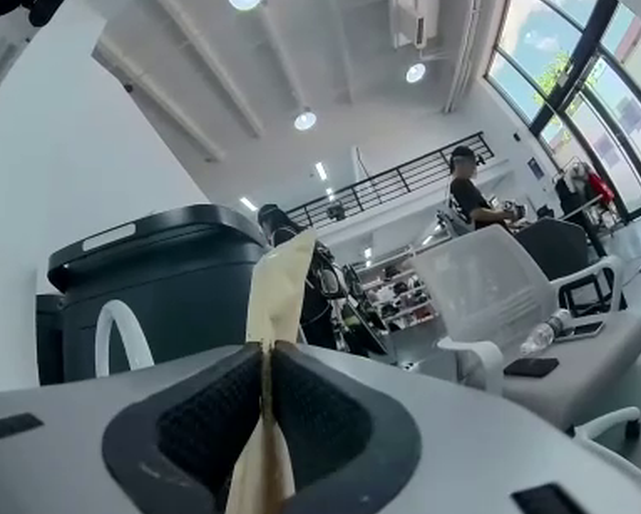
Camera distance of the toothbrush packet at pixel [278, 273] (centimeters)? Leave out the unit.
12.7
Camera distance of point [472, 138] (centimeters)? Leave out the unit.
514.2
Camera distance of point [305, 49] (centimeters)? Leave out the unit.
388.0
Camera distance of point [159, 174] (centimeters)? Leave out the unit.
215.1
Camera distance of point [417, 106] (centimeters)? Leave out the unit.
553.0
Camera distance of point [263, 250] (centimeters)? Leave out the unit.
53.2
